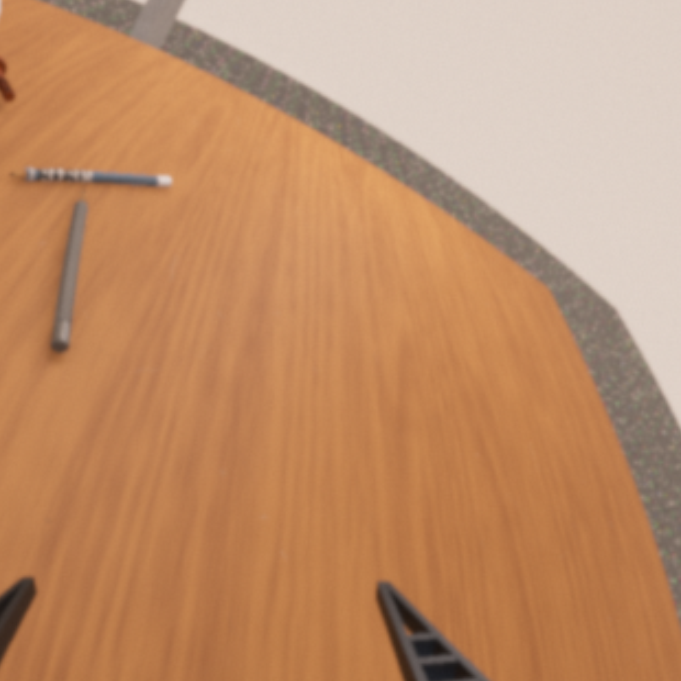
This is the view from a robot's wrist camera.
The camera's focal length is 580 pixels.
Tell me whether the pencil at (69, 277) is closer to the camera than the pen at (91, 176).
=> Yes.
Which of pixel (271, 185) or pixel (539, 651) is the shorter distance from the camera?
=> Depth-wise, of pixel (271, 185) and pixel (539, 651), the nearer is pixel (539, 651).
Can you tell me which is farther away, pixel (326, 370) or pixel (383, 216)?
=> Between pixel (326, 370) and pixel (383, 216), the object deeper in the scene is pixel (383, 216).
